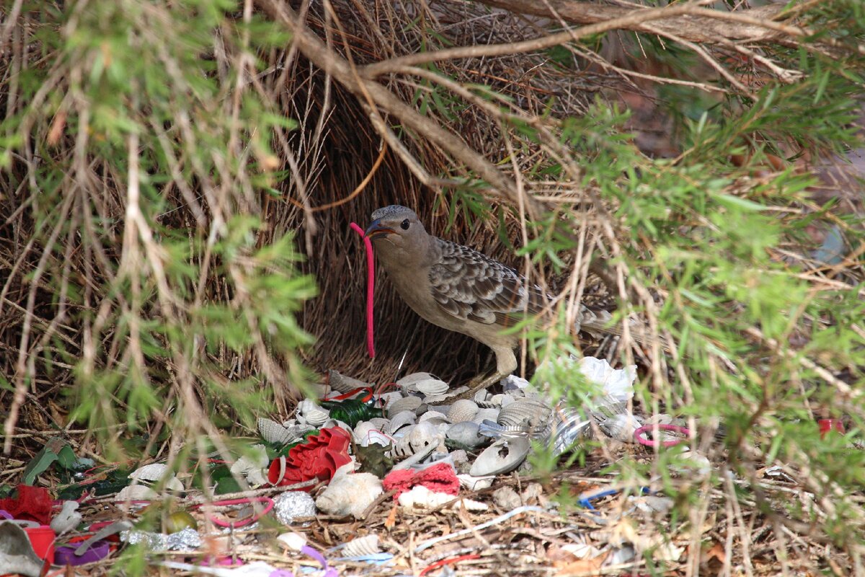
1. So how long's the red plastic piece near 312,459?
8.8 cm.
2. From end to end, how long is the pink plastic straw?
16.1 cm.
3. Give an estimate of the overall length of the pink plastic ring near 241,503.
6.0 cm.
